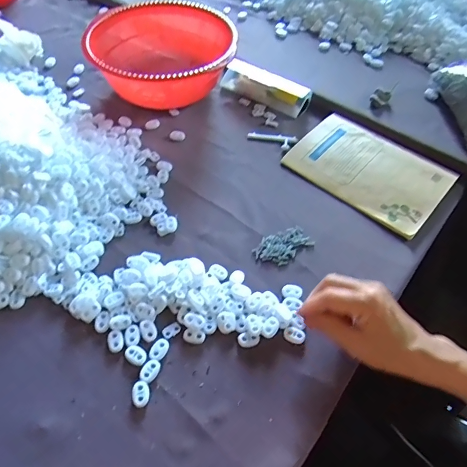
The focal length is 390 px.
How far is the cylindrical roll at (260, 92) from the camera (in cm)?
64.7
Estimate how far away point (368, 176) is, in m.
0.549
